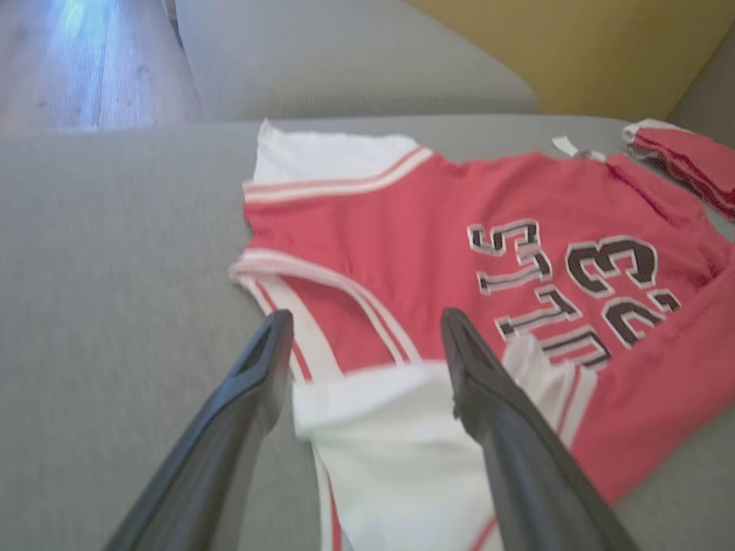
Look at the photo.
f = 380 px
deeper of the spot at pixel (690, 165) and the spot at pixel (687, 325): The spot at pixel (690, 165)
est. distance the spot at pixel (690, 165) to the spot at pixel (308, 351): 46.2 cm
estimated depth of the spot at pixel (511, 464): 6.4 cm
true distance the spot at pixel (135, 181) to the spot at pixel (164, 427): 18.0 cm
